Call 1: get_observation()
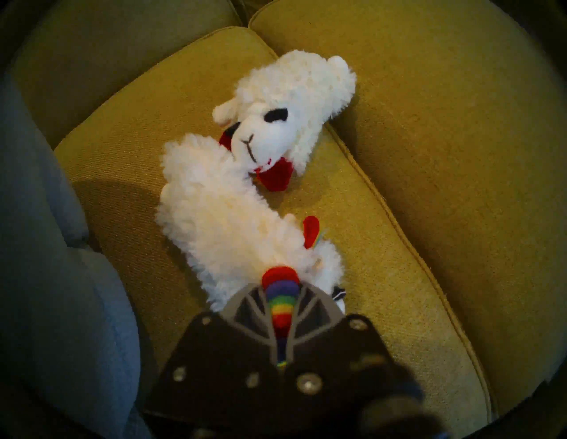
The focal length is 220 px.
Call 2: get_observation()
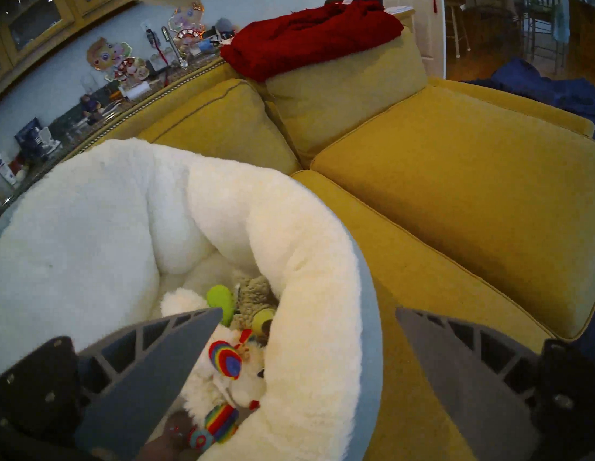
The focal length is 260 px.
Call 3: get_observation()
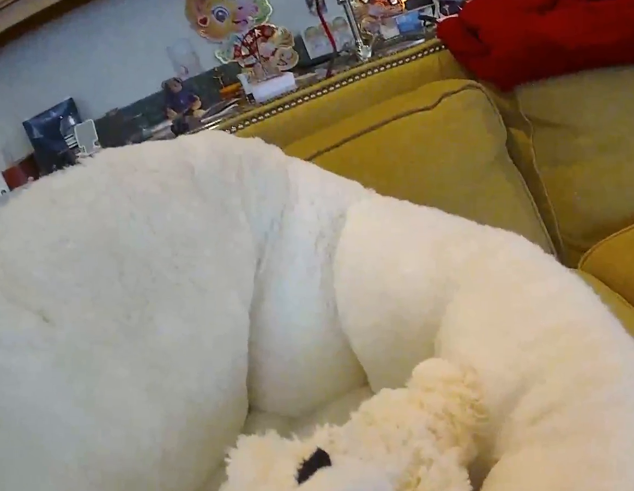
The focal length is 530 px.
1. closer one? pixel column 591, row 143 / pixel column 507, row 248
Pixel column 507, row 248
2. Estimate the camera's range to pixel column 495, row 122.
~0.729 meters
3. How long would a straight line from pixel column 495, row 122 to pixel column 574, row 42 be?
~0.149 meters
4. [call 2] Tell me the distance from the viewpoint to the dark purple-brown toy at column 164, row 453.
~0.209 meters
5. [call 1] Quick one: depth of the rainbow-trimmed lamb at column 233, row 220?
~0.119 meters
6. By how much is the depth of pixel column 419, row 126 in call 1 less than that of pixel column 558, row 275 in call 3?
0.086 meters
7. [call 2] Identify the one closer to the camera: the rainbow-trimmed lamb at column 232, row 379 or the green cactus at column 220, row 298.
The rainbow-trimmed lamb
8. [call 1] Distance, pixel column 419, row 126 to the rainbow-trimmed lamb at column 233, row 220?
~0.186 meters
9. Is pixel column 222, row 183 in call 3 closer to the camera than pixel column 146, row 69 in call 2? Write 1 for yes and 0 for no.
1
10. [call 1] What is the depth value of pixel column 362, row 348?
~0.067 meters
